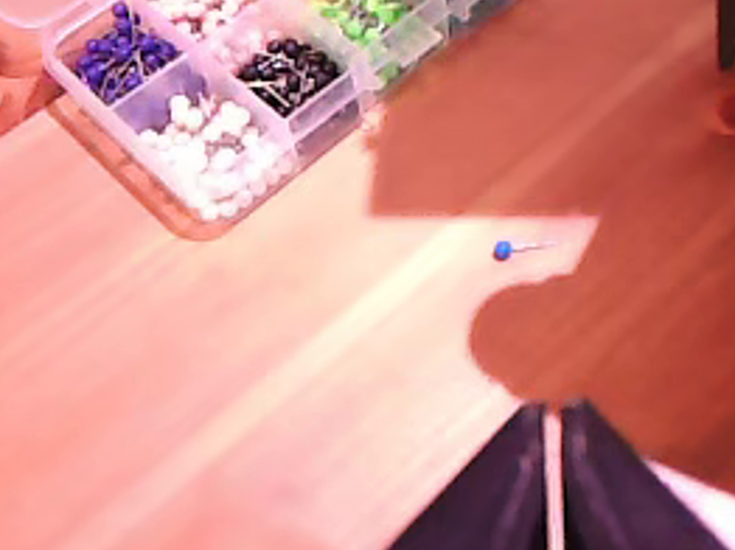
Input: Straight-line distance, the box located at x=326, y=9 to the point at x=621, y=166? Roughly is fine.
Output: 3 in.
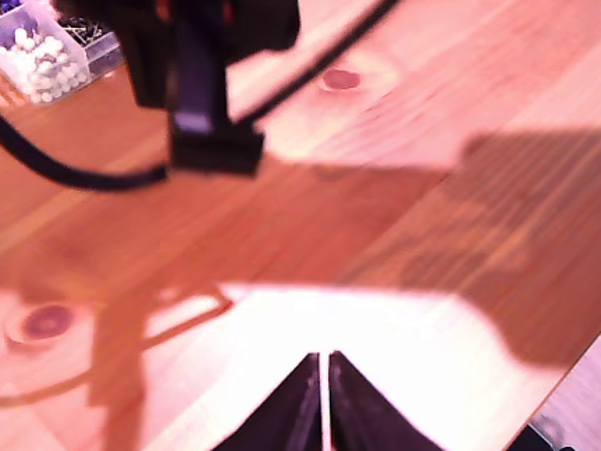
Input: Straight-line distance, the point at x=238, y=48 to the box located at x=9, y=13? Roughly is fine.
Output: 6 in.
